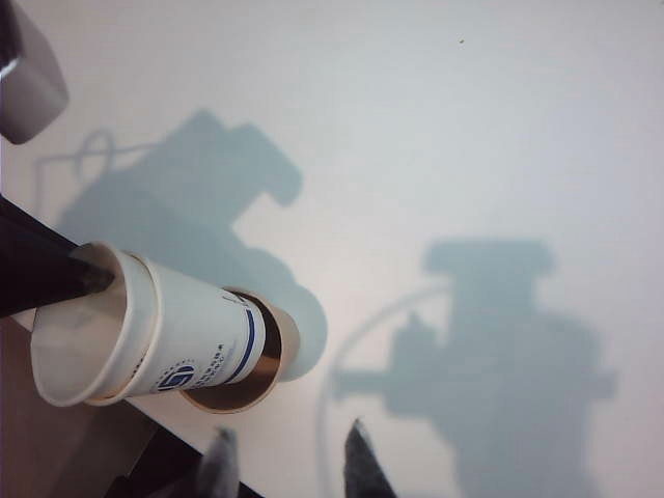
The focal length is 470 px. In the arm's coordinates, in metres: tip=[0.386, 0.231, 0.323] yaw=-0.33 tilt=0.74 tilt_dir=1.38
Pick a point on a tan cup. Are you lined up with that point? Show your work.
Tan cup: pixel (279, 335)
Spot straight below the gripper: (376, 360)
Gap right in the image ≈ -0.055 m
Gap up in the image ≈ 0.018 m
Image right, in the arm's axes = (cos(yaw), sin(yaw)) = (cos(-0.33), sin(-0.33)) = (0.946, -0.324)
Image up, in the arm's axes = (-sin(yaw), cos(yaw)) = (0.324, 0.946)
Move = gap right × image right + gap up × image up = -0.055 × (0.946, -0.324) + 0.018 × (0.324, 0.946) = (-0.046, 0.035) m
Target = tip + move = (0.386, 0.231) + (-0.046, 0.035) = (0.340, 0.266) m
Length of the move = √((-0.046)² + 0.035²) = 0.058 m
Lined up (within 0.02 m)? 0.058 ≥ 0.02, so no
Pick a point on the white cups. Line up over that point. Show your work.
White cups: pixel (175, 332)
Spot straight below the gripper: (376, 360)
Gap right in the image ≈ -0.078 m
Gap up in the image ≈ 0.019 m
Image right, in the arm's axes = (cos(yaw), sin(yaw)) = (cos(-0.33), sin(-0.33)) = (0.946, -0.324)
Image up, in the arm's axes = (-sin(yaw), cos(yaw)) = (0.324, 0.946)
Move = gap right × image right + gap up × image up = -0.078 × (0.946, -0.324) + 0.019 × (0.324, 0.946) = (-0.068, 0.043) m
Target = tip + move = (0.386, 0.231) + (-0.068, 0.043) = (0.318, 0.274) m
Length of the move = √((-0.068)² + 0.043²) = 0.080 m
Lined up to begin with (within 0.02 m)? 0.080 ≥ 0.02, so no
